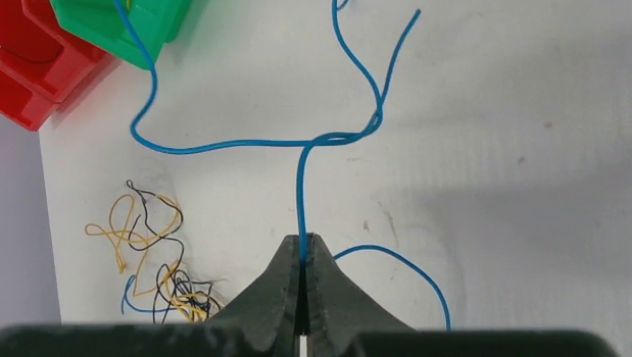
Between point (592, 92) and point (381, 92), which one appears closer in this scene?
point (592, 92)

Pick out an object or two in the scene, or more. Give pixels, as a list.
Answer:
- blue strand [301,188]

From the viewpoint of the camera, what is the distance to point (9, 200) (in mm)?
667

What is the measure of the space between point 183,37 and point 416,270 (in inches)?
10.11

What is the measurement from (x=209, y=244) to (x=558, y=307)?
0.813ft

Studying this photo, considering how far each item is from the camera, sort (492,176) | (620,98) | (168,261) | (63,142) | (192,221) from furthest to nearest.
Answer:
(63,142) > (168,261) > (192,221) > (492,176) > (620,98)

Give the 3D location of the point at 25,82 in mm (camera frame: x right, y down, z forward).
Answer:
(-310, -103, 462)

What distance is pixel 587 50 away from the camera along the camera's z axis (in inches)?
6.37

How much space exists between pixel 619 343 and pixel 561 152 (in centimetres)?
7.3

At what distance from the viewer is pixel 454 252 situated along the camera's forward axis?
20.2 centimetres

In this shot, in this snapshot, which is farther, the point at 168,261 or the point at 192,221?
the point at 168,261

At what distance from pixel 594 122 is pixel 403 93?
83 mm

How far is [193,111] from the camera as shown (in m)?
0.346

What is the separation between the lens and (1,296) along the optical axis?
64.8 centimetres

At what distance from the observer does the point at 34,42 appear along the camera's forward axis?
46.2 cm

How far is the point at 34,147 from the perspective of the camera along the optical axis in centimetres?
69.8

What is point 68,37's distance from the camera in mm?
390

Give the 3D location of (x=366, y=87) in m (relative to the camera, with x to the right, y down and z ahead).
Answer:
(0.026, -0.047, 0.230)
